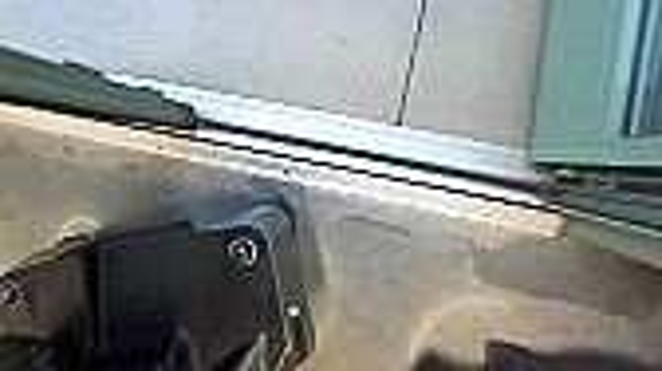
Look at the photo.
<question>How much greater is the camera distance to the spot at (195, 159) than to the spot at (250, 230)? (in cm)</question>
<answer>approx. 26.0 cm</answer>
<question>Give a pixel on a threshold, and its distance along the optical axis in cm.</question>
<answer>(376, 163), 94.5 cm</answer>
